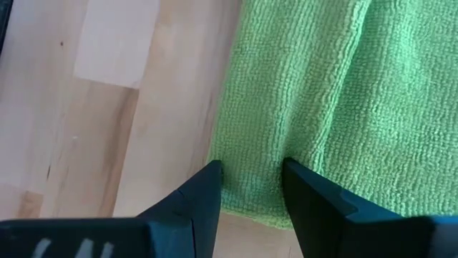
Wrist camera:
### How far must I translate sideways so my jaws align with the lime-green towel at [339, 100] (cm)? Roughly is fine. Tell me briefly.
About 4 cm right, I think.

